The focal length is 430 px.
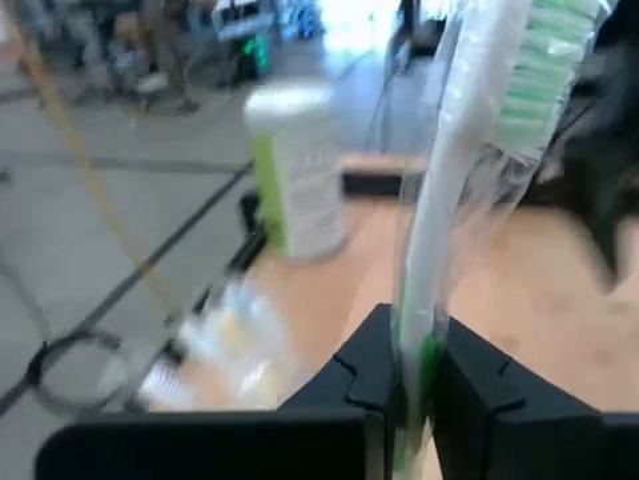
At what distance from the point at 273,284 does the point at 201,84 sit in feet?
14.59

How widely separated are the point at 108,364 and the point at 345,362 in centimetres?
175.0

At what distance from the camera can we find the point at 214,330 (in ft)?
0.83

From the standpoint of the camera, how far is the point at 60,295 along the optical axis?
2.00 metres

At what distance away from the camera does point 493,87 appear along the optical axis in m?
0.07

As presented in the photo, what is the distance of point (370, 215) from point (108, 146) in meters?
3.36

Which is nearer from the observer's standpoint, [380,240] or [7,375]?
[380,240]

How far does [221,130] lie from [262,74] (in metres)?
1.30

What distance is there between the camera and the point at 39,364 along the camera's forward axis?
141.3cm

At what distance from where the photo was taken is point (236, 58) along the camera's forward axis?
4498mm

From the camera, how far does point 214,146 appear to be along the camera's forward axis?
130.40 inches

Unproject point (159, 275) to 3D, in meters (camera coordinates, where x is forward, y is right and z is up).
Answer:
(2.043, -0.721, -0.161)

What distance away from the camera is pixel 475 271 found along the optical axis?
0.54 metres

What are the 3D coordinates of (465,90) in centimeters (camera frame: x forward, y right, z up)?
(7.4, 2.6, 2.6)

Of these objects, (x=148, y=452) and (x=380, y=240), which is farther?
(x=380, y=240)

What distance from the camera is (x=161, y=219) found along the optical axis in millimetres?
2483

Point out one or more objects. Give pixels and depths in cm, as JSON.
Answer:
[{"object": "wrapped toothbrush", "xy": [462, 175], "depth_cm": 7.7}]

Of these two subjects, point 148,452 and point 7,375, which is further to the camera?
point 7,375
